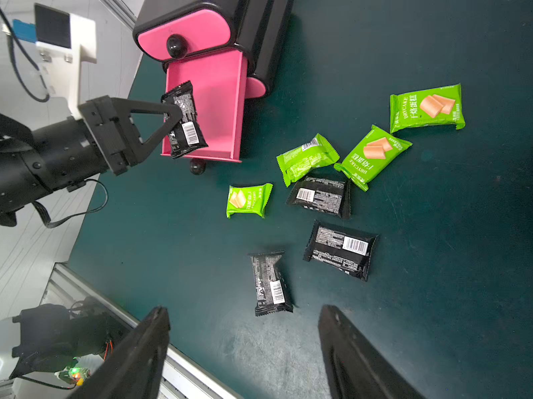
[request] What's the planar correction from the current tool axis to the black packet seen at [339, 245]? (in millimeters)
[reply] You'd move 129 millimeters to the right and 96 millimeters down.
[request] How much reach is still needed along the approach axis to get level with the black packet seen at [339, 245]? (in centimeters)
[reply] Close to 17.0 centimeters.
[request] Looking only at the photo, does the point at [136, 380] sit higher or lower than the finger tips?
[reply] In the photo, the point at [136, 380] appears lower than the finger tips.
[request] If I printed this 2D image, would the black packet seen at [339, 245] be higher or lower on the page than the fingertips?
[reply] The black packet seen at [339, 245] is higher in the 2D image.
